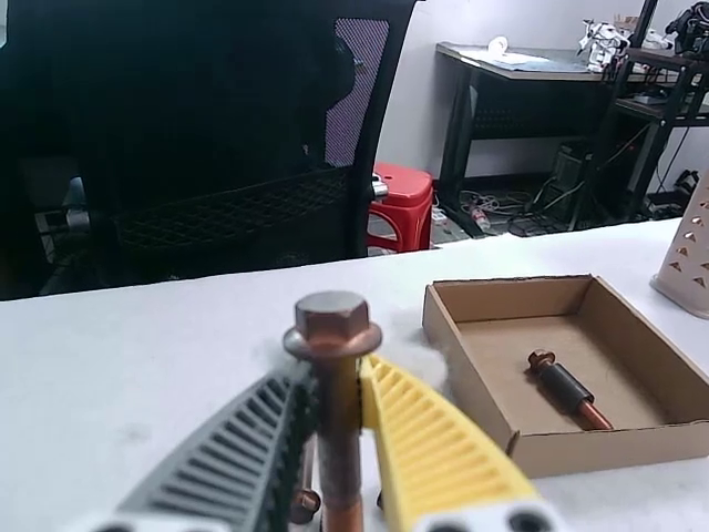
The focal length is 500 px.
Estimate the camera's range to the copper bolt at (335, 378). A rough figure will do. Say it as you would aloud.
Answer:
twelve centimetres
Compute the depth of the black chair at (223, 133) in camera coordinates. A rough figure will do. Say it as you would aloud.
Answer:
seventy-three centimetres
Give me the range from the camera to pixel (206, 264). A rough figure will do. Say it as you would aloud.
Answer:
eighty-four centimetres
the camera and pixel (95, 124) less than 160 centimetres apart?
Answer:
yes
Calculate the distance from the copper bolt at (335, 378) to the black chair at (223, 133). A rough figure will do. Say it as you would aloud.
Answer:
sixty-eight centimetres
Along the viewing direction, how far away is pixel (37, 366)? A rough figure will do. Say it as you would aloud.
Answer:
thirty-six centimetres
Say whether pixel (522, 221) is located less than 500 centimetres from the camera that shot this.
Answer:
yes
